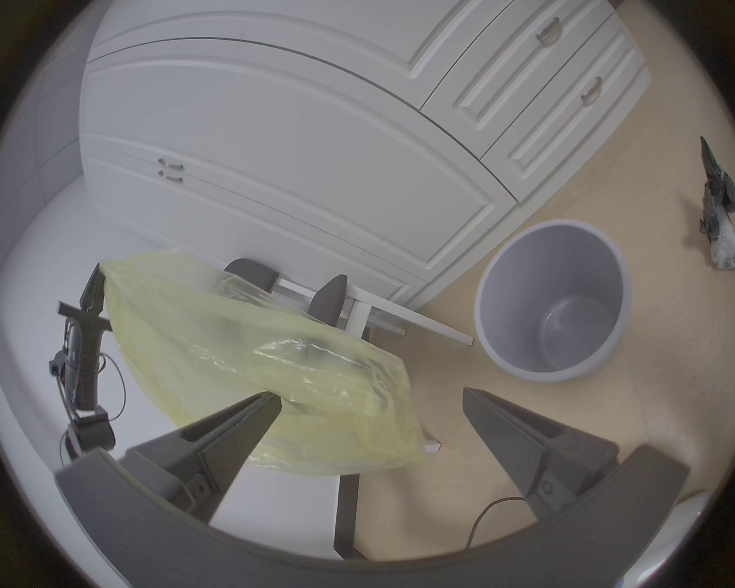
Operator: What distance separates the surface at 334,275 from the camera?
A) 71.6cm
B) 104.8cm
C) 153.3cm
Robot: A
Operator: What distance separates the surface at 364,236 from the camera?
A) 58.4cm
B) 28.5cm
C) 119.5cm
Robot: A
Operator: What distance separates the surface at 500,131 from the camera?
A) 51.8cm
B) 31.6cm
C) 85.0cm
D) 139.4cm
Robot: B
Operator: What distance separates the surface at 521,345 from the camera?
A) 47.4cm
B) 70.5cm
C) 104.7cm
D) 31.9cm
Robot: D
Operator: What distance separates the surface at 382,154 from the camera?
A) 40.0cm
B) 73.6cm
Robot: A
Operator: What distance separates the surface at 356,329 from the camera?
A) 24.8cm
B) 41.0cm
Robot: B
